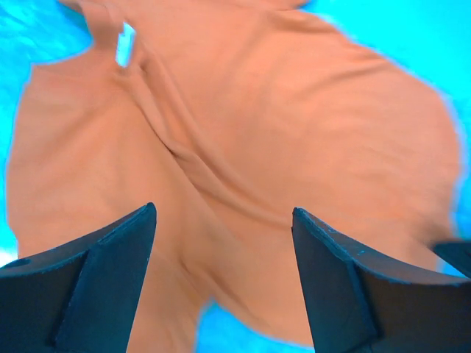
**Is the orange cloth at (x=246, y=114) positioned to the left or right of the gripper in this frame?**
right

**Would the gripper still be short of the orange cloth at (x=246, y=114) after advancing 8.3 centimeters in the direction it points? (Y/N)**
Y.

